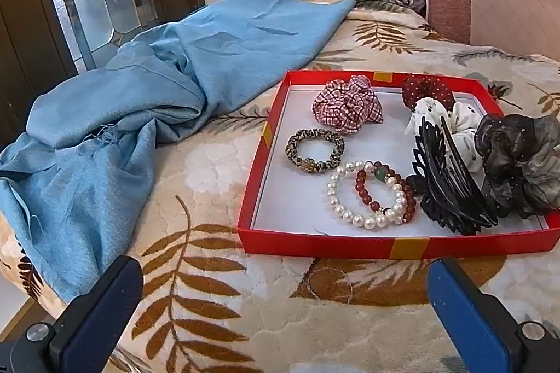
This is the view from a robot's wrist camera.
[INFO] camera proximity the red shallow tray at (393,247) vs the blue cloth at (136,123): The red shallow tray.
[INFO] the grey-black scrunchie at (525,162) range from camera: 0.207 metres.
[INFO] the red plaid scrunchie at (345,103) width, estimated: 0.073 metres.
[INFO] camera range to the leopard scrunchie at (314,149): 0.331 metres.
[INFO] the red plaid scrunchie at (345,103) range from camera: 0.338 metres.
